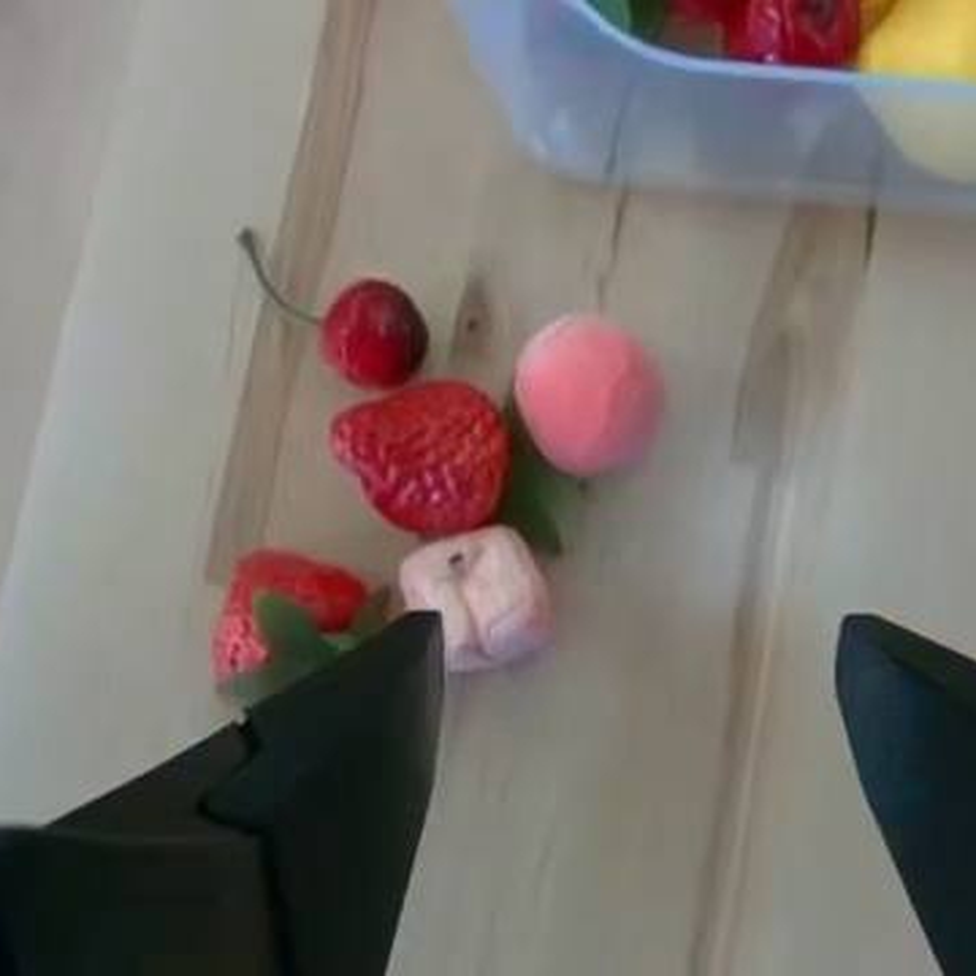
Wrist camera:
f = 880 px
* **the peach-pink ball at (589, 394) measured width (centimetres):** 2.7
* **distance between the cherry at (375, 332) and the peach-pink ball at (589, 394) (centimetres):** 4.7
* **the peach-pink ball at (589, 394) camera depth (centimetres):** 16.8
